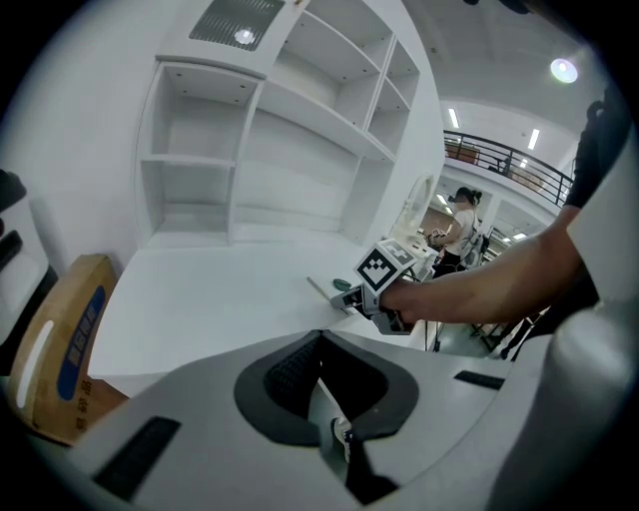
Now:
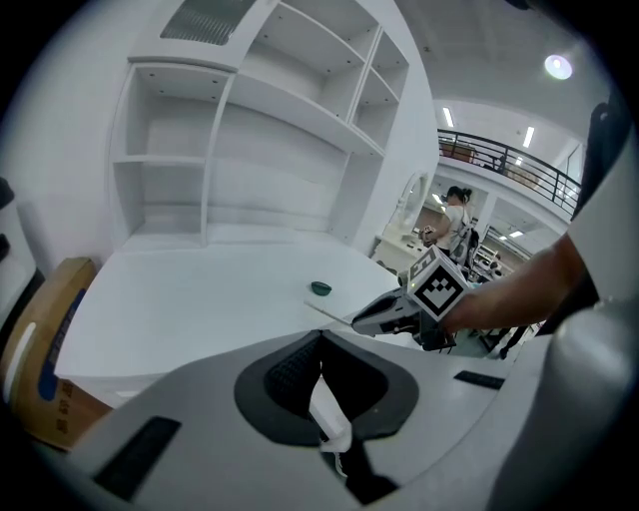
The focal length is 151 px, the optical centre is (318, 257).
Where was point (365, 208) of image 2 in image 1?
[376, 210]
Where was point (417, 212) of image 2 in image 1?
[423, 212]
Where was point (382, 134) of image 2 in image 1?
[394, 140]
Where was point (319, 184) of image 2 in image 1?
[332, 186]
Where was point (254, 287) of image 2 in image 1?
[284, 283]
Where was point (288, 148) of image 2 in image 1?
[305, 152]
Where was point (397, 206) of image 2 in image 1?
[404, 207]
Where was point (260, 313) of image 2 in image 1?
[294, 305]
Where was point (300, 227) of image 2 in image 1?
[313, 227]
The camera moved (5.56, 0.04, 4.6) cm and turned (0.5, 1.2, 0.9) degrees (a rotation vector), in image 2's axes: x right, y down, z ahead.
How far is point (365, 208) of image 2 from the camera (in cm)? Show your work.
Same point in image 1: (376, 210)
Lens distortion: small
With the camera's turn undone = (376, 210) rotated by (-0.5, -1.2, -0.9) degrees = (372, 211)
Disparity in x = 372 − 365 = 7 px, too small to triangulate
Depth ≈ 76.1 cm
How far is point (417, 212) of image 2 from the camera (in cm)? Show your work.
Same point in image 1: (423, 212)
Lens distortion: too large to triangulate
Depth ≈ 184.3 cm
